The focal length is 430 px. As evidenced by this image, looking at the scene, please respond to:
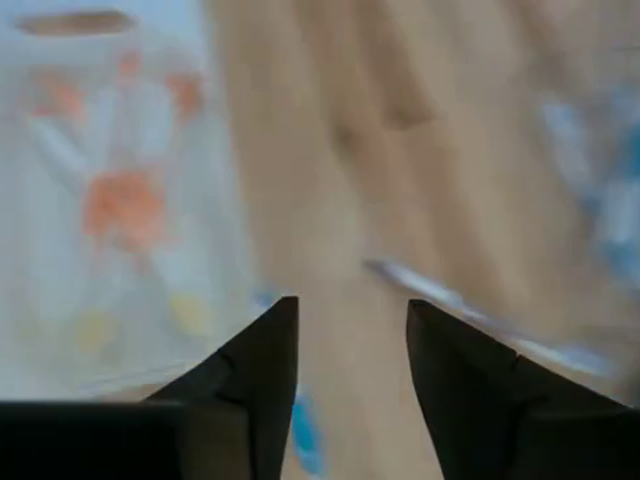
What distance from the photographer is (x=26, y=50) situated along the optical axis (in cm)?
27.8

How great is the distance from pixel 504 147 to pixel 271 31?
0.628 feet

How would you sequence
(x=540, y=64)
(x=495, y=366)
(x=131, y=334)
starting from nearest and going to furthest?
(x=495, y=366) < (x=131, y=334) < (x=540, y=64)

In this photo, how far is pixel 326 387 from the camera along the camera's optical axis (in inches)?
11.05

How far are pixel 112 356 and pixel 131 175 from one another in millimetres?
114

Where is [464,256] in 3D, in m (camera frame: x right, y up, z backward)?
(0.103, -0.012, -0.309)

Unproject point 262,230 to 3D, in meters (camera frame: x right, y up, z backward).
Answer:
(-0.039, 0.007, -0.288)

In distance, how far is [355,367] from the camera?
28.6 centimetres

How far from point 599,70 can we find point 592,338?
21.2cm

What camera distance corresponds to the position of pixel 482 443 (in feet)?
0.226

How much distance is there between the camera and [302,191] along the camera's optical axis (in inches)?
11.68

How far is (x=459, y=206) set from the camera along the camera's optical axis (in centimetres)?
31.4

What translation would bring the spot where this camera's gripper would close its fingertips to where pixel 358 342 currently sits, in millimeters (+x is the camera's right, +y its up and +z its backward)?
(16, -49, -179)

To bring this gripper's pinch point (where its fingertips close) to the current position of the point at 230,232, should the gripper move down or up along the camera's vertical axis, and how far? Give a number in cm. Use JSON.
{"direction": "up", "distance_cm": 2.4}

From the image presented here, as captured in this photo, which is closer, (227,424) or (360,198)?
(227,424)

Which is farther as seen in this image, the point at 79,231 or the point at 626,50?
the point at 626,50

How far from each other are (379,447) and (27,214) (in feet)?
0.870

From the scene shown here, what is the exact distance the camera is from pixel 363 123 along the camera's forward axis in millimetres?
311

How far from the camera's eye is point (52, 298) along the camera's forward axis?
25.7 centimetres

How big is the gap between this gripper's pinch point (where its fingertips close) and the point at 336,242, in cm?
18.7

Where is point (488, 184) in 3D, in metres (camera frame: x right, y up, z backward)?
(0.124, 0.041, -0.320)

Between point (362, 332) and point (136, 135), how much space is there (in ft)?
0.647

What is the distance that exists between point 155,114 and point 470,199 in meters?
0.227

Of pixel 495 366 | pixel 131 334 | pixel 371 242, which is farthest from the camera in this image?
pixel 371 242

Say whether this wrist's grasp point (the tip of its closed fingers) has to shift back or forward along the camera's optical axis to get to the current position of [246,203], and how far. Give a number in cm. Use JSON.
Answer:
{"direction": "forward", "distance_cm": 18.0}

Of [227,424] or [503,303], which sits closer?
[227,424]

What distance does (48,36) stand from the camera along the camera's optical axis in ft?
0.927
